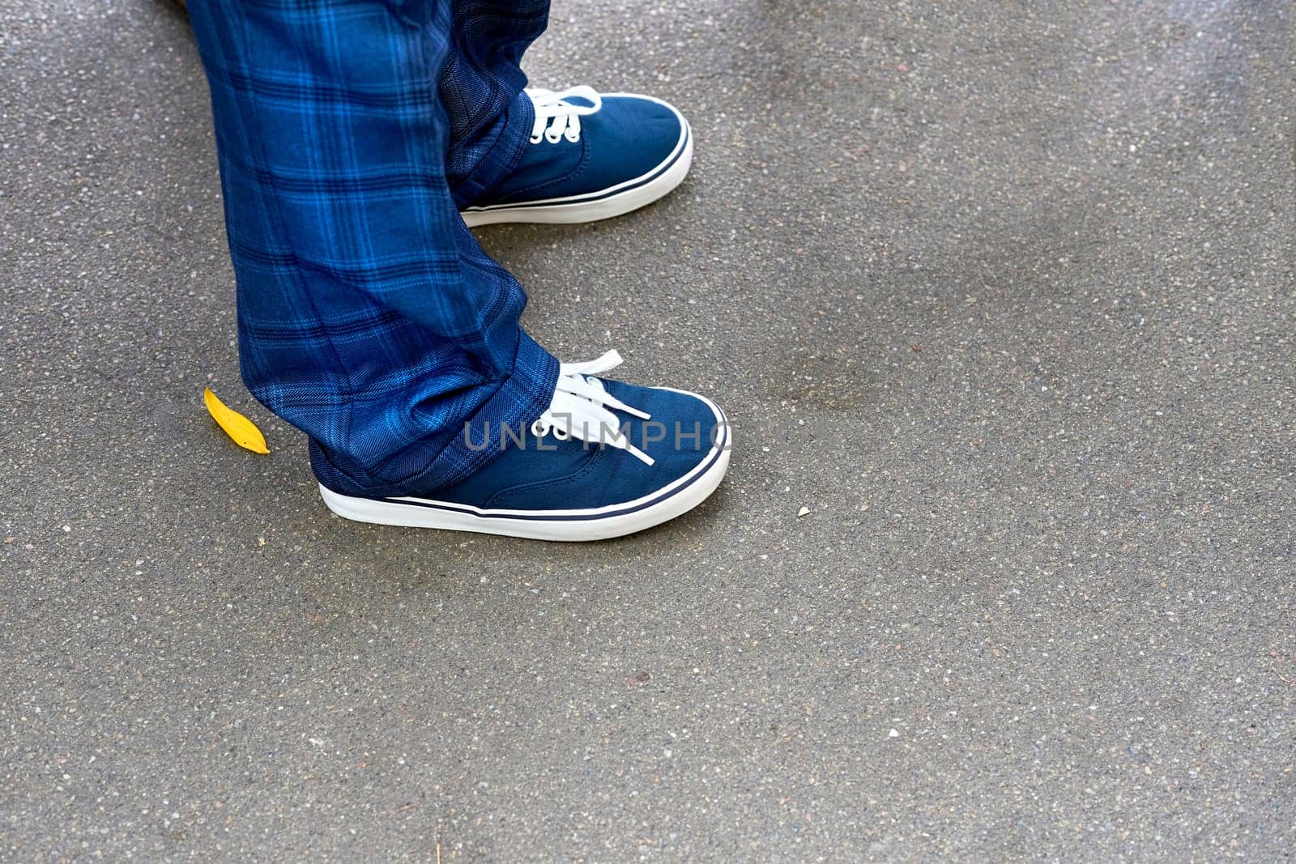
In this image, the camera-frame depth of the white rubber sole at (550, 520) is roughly 44.9in.
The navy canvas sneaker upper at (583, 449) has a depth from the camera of 44.6in.
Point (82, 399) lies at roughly 48.6in from the camera.
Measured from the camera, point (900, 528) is 45.9in away.
